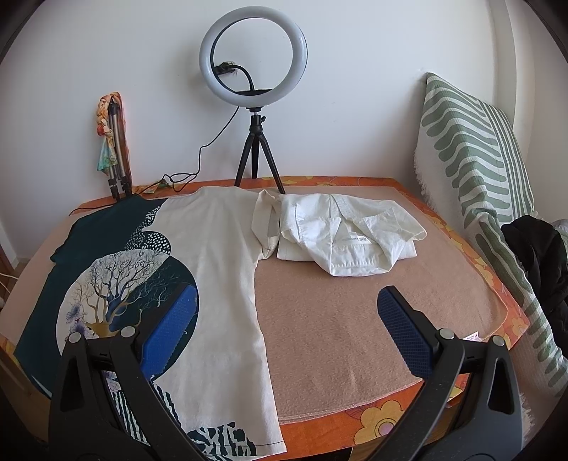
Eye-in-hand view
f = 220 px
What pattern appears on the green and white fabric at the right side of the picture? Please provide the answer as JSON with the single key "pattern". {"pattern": "stripes"}
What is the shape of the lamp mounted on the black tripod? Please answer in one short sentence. The lamp is shaped like a ring.
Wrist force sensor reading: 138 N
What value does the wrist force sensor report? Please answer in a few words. 138 N
Between the folded white garment located at <348, 241> and the spot at <273, 105>, how much farther out is the latter, in metres? approx. 0.196 metres
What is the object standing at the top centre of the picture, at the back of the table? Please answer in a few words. A light on a tripod
I need to know which is nearer the camera, the spot at <399, 108> or the spot at <218, 396>. the spot at <218, 396>
Which is nearer in depth, the colourful scarf located at <105, 157> or the bare pink blanket located at <355, 319>? the bare pink blanket
